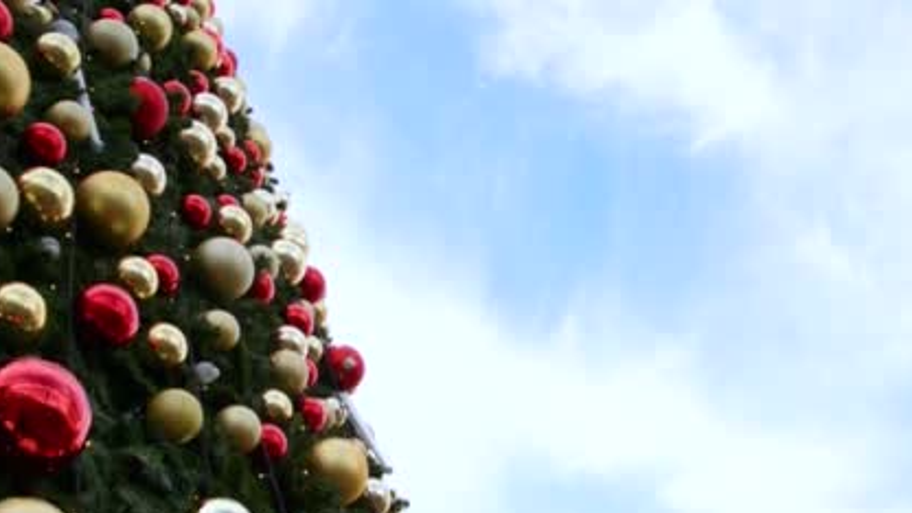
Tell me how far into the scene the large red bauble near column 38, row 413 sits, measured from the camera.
275.2 centimetres

